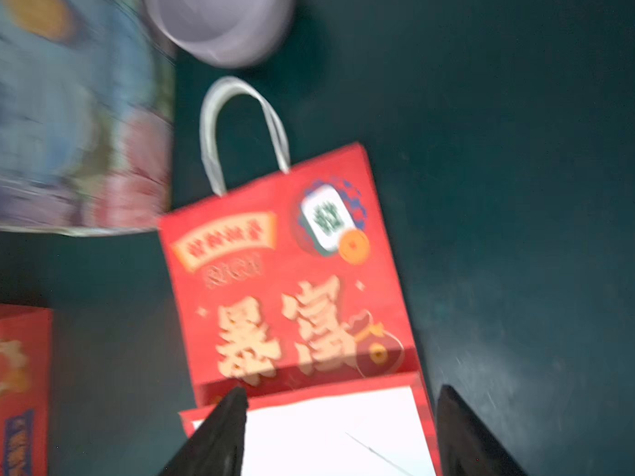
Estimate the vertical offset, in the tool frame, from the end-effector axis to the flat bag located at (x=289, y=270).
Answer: down 6.1 cm
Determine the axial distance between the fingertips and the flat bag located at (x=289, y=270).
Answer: roughly 16.1 cm
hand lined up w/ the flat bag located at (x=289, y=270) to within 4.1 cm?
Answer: no
